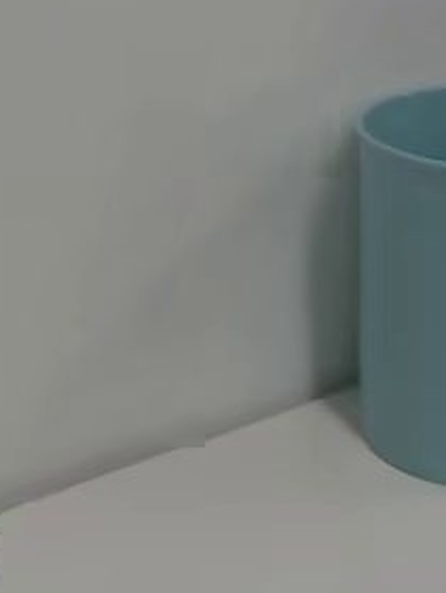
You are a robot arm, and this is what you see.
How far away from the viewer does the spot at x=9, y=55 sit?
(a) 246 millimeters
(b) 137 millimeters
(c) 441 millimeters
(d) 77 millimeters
c
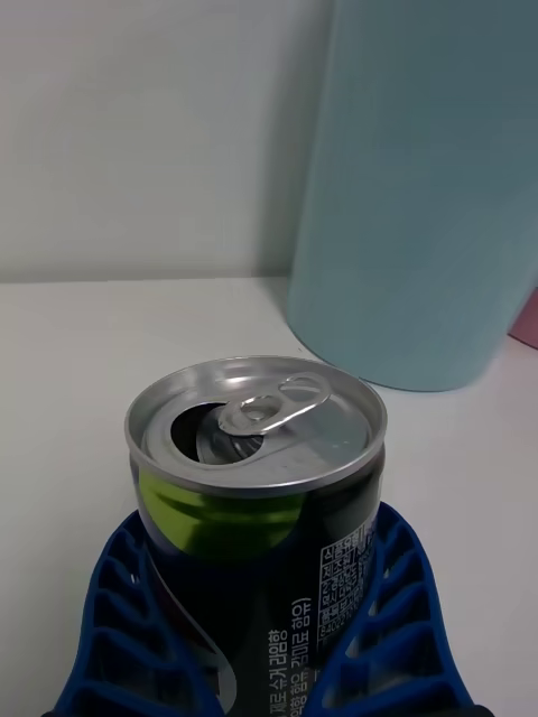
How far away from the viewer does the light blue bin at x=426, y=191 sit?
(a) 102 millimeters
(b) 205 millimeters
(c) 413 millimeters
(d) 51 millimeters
b
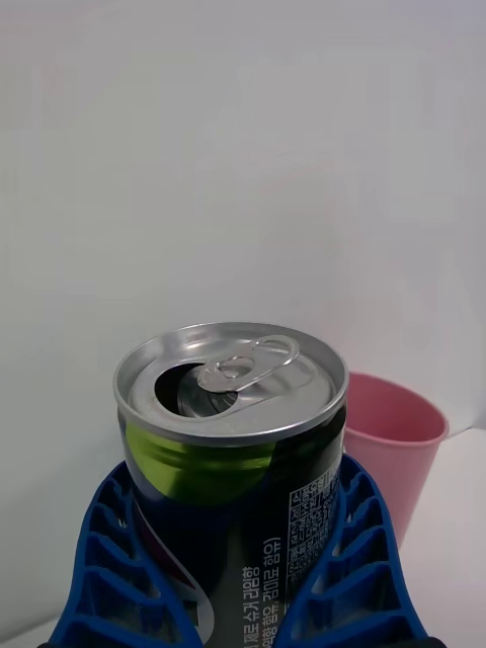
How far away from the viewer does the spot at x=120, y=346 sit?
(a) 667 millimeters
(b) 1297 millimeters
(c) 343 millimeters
c
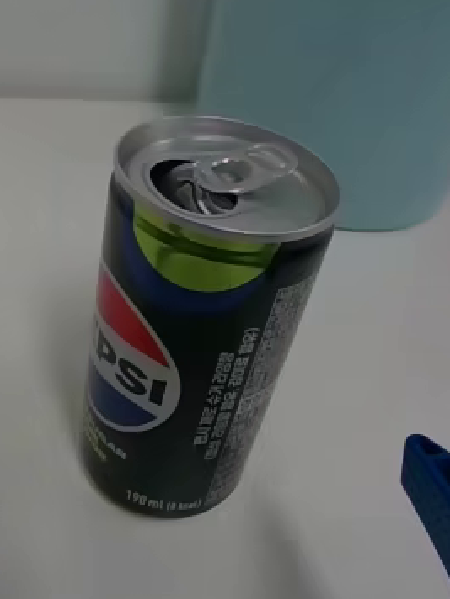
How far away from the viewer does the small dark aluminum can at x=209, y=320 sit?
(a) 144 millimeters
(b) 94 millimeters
a
